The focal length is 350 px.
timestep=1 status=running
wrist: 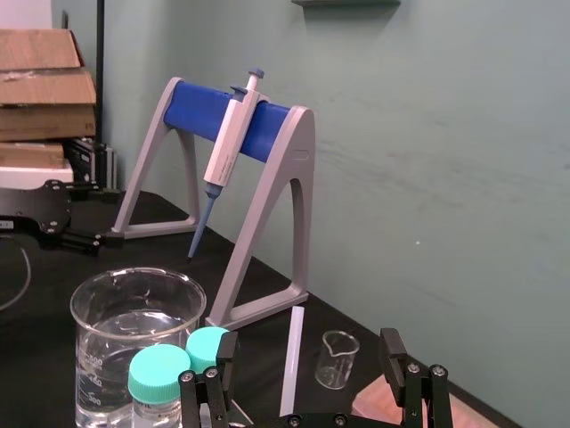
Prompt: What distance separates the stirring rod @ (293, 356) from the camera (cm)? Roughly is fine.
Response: It's 19 cm away.

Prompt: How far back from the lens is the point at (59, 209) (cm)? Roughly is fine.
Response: 37 cm.

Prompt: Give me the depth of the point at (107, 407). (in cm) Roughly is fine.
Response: Roughly 24 cm.

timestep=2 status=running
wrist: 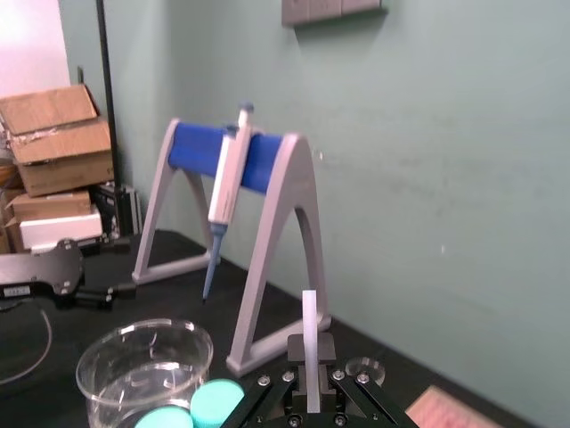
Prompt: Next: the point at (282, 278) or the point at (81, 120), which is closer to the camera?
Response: Looks like the point at (282, 278).

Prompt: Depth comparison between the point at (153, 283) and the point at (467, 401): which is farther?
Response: The point at (153, 283) is further away.

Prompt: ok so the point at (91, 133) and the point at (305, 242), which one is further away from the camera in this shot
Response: The point at (91, 133) lies farther out.

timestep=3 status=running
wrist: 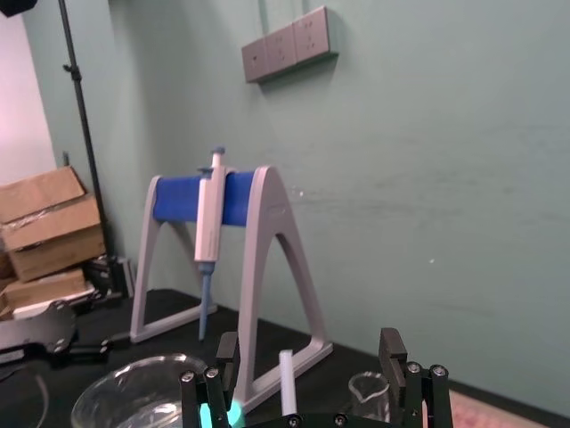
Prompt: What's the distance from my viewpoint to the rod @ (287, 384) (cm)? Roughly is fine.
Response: Roughly 19 cm.

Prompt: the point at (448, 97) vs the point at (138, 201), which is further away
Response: Probably the point at (138, 201).

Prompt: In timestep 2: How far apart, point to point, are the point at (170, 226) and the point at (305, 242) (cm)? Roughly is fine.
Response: The distance is about 120 cm.

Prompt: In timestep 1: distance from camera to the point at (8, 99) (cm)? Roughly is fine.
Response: Depth: 142 cm.

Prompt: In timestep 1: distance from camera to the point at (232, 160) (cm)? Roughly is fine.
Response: I'd estimate 42 cm.

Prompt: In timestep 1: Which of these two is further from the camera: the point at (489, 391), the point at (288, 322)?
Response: The point at (489, 391), it's more distant.

